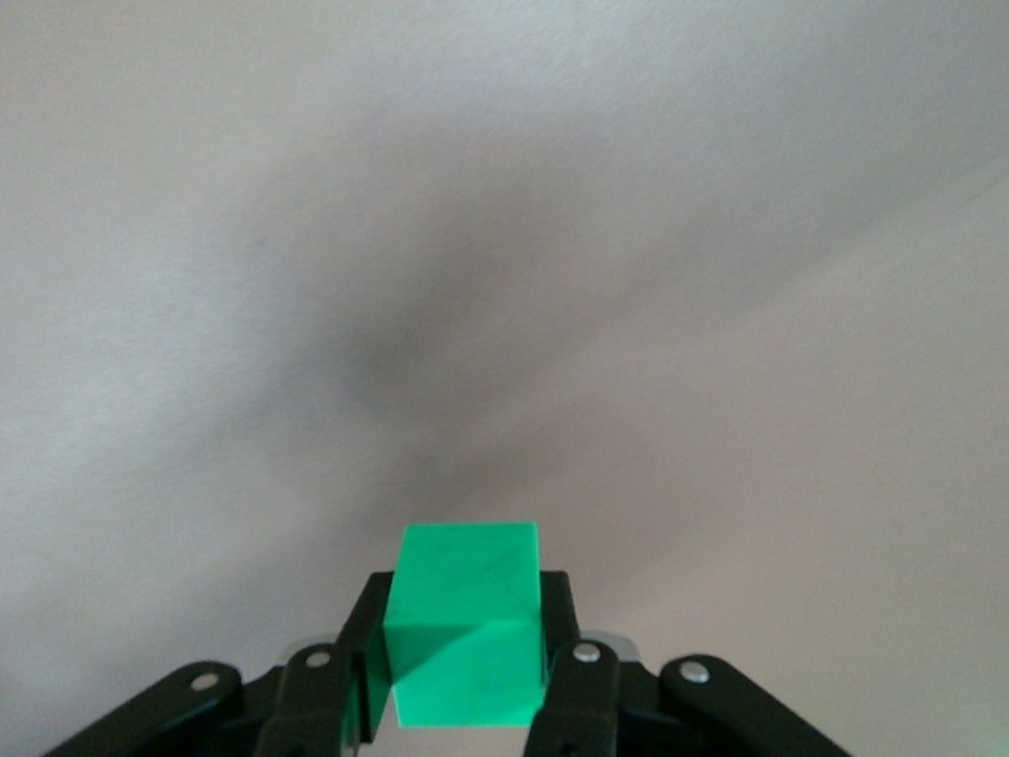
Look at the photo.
Q: Looking at the picture, what's the actual width of the cube?
A: 1.3 inches
Q: How far is the cube from where the picture was taken?
A: 5.1 inches
